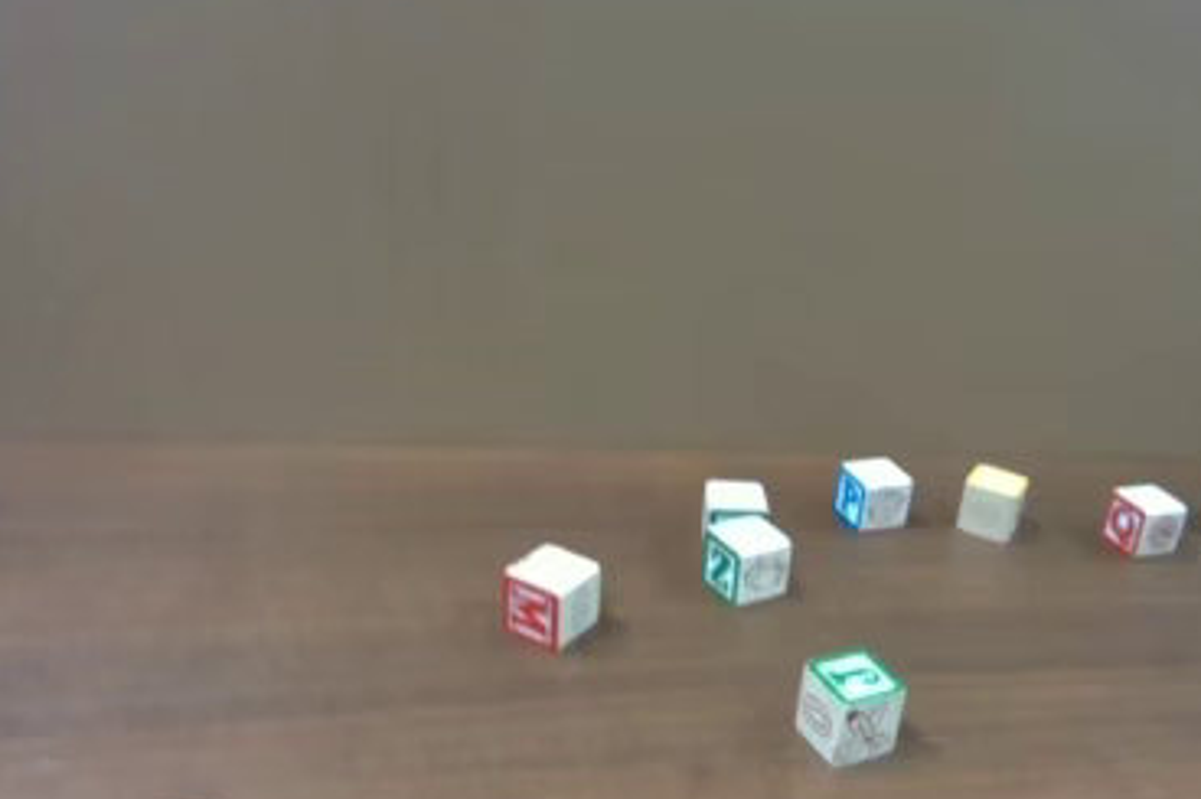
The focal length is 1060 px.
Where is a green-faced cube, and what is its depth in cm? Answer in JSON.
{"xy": [742, 542], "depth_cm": 49.3}
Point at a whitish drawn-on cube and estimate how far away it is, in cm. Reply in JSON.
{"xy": [853, 689], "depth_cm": 40.1}
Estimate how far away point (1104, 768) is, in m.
0.421
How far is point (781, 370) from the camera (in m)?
0.641
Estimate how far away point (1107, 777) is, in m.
0.418
